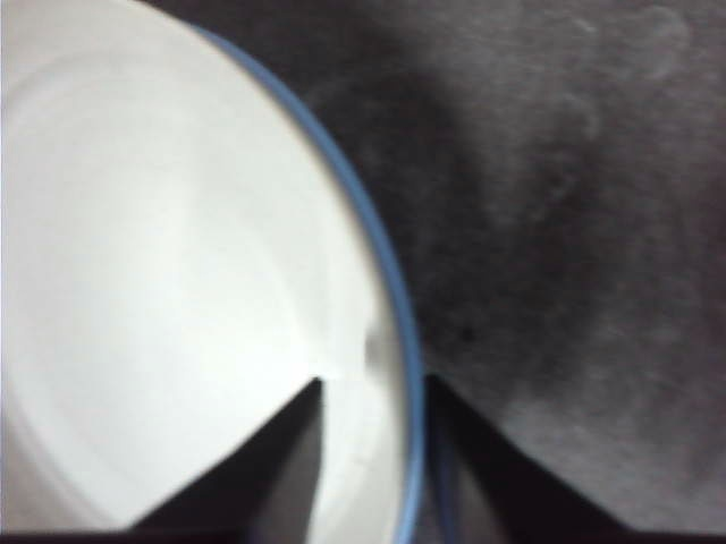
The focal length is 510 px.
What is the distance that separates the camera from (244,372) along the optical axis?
15.2 cm

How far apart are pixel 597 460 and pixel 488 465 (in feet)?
0.176

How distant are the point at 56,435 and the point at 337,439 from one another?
0.429 ft

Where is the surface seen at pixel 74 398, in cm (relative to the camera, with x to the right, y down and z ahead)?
(-11.1, 4.8, 19.1)

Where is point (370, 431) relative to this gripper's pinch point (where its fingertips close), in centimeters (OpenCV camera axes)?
(-0.1, 1.0, 0.2)

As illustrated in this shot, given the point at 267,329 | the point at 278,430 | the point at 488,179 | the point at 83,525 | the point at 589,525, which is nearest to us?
the point at 589,525

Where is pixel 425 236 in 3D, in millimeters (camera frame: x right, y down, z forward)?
(14, -9, 131)

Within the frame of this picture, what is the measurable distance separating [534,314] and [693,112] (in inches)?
2.07

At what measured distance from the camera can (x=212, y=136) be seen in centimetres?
13.3

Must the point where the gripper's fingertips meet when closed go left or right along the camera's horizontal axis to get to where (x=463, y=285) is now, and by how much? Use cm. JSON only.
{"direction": "right", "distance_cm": 2.2}

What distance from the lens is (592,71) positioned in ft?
0.354

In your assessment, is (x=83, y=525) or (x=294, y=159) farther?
(x=83, y=525)

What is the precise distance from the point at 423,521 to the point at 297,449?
0.232 feet

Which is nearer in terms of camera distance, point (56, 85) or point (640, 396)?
point (640, 396)

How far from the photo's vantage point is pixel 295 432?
0.307 ft

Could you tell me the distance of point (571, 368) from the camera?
0.120 meters

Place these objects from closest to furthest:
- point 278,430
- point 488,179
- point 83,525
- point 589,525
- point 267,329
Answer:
point 589,525 → point 278,430 → point 488,179 → point 267,329 → point 83,525

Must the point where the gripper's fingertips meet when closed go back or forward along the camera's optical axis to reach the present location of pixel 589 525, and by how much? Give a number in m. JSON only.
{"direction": "back", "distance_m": 0.056}

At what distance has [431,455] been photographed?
11.1 centimetres

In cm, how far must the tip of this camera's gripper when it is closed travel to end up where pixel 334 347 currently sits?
1.6

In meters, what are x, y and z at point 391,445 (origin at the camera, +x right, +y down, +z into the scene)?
(0.005, 0.041, 0.119)

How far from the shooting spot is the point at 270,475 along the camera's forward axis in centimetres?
8.0

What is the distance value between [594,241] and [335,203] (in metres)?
0.059

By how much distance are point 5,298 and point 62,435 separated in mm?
57

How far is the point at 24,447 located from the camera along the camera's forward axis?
0.199m

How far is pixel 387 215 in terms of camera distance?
0.440ft
